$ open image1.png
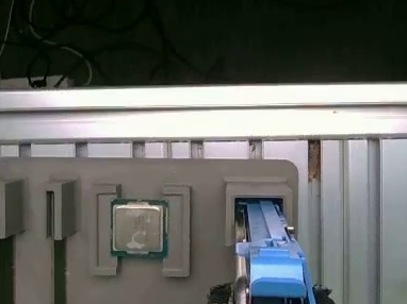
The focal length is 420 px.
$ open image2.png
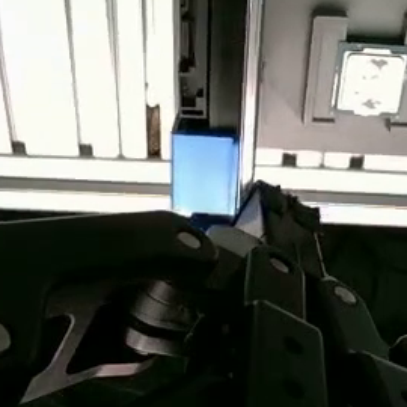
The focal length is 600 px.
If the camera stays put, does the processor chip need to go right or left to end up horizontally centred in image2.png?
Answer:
left
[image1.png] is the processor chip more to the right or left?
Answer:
left
